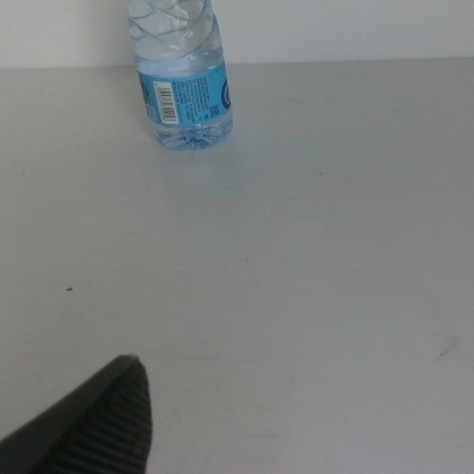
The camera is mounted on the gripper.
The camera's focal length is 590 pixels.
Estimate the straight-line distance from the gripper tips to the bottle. 14.0 inches
